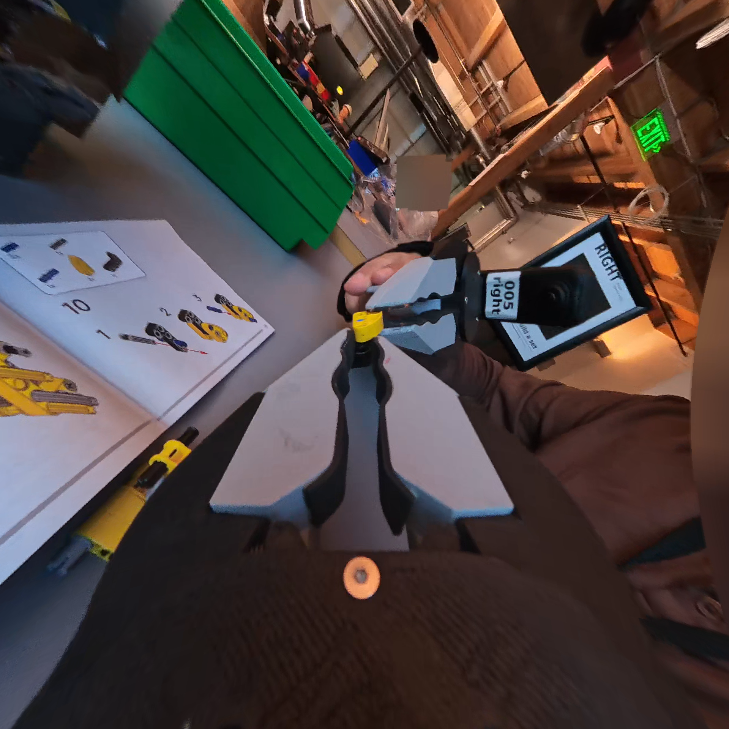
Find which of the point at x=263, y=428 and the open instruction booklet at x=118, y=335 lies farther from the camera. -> the open instruction booklet at x=118, y=335
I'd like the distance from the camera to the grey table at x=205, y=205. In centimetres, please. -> 26.7 cm
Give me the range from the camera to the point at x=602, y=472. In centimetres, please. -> 30.3 cm
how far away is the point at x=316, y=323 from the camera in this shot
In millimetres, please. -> 303 mm
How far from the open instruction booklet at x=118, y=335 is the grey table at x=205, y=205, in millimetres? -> 186 mm
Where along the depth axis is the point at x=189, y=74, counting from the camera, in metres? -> 0.252 m
